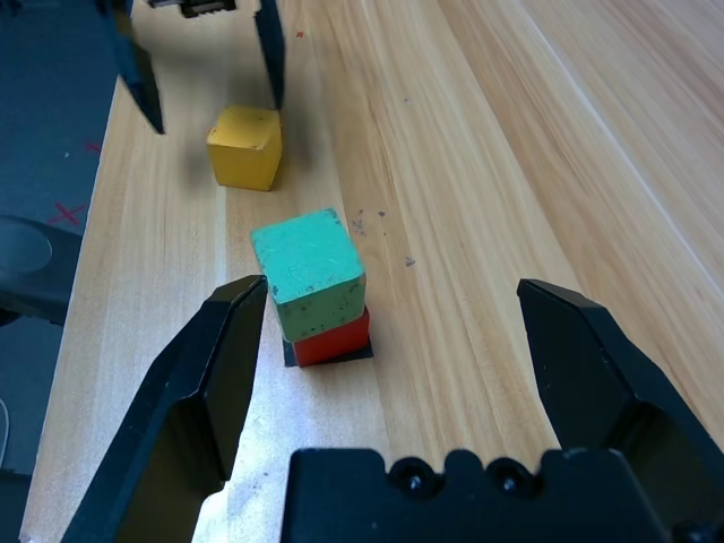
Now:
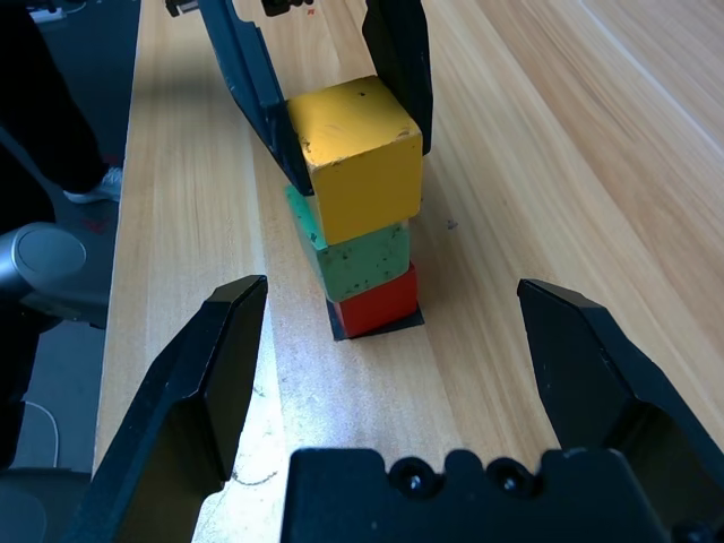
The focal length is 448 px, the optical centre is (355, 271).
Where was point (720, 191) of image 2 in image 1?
[658, 251]
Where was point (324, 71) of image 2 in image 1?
[304, 97]
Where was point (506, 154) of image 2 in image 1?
[468, 196]
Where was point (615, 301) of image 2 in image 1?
hidden
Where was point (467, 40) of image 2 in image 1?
[445, 80]
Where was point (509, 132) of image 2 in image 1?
[474, 175]
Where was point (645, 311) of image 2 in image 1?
hidden
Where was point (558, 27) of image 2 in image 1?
[531, 77]
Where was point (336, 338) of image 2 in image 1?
[287, 364]
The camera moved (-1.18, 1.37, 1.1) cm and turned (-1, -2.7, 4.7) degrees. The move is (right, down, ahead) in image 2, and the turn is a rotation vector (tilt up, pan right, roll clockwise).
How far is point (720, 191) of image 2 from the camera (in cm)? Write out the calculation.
Same point in image 1: (658, 251)
Lens distortion: small
With the camera's turn undone = (658, 251) rotated by (1, 2.7, -4.7) degrees = (687, 216)
Disparity in x = 687 - 720 = -33 px
Pixels from centre = 687 - 355 = 332 px
Depth = (focal length · move right - pixels from centre · move ahead) / disparity = (448 · (-1.18) - 332 · 1.1) / (-33) = (-528.64 - 365.2) / (-33) = -893.84 / (-33) = 27.1 cm
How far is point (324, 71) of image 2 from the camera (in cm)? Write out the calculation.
Same point in image 1: (304, 97)
Lens distortion: small
With the camera's turn undone = (304, 97) rotated by (1, 2.7, -4.7) degrees = (311, 93)
Disparity in y = 93 - 71 = 22 px
Pixels from centre = 93 - 271 = -178 px
Depth = (focal length · move down - pixels from centre · move ahead) / disparity = (448 · 1.37 - (-178) · 1.1) / 22 = (613.76 - (-195.8)) / 22 = 809.56 / 22 = 36.8 cm
